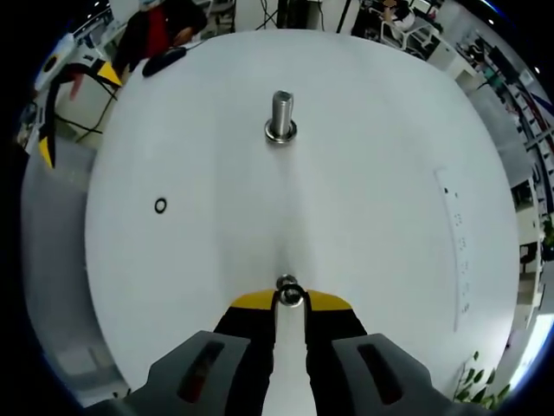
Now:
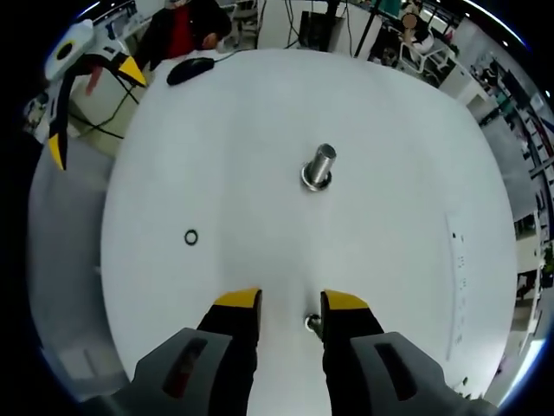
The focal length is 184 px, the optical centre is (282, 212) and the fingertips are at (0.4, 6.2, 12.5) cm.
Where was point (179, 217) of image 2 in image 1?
[153, 191]
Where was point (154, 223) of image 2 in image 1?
[130, 200]
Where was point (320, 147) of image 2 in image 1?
[275, 95]
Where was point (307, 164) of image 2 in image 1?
[271, 120]
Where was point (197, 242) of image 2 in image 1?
[166, 209]
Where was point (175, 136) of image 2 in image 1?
[149, 119]
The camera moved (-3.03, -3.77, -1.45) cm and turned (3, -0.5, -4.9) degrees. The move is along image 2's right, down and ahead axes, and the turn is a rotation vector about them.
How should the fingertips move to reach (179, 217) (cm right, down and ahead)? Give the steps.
Match in image 1: (153, 191)
Lens distortion: too large to triangulate
Depth by eye ≈ 19.9 cm
Right of the camera ≈ -12.5 cm
Down from the camera ≈ 0.7 cm
From the fingertips = (right, down, depth) - fingertips = (-12.5, 0.7, 19.9) - (0.4, 6.2, 12.5) = (-12.9, -5.5, 7.4) cm
Would closing now pinch that exact spot? no
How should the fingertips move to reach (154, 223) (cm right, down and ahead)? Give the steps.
Match in image 1: (130, 200)
Lens distortion: too large to triangulate
Depth by eye ≈ 19.5 cm
Right of the camera ≈ -16.5 cm
Down from the camera ≈ 1.4 cm
From the fingertips = (right, down, depth) - fingertips = (-16.5, 1.4, 19.5) - (0.4, 6.2, 12.5) = (-16.9, -4.8, 7.0) cm
Would closing now pinch that exact spot? no
